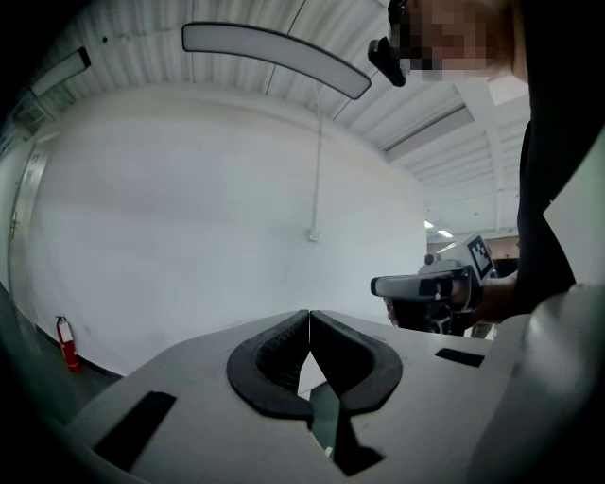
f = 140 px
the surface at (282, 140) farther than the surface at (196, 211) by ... 9.7 inches
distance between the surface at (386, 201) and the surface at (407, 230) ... 20.4 inches
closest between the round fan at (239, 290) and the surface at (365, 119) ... not found
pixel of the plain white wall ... (189, 236)
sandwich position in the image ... no sandwich in this image
